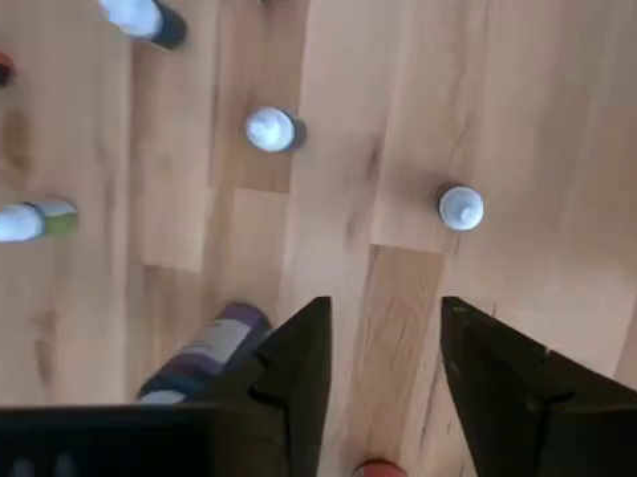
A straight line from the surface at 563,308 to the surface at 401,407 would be 0.099 m long.
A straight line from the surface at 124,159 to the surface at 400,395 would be 0.193 m long.
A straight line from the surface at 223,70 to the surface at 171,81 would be 0.027 m long.
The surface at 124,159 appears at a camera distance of 0.232 m.
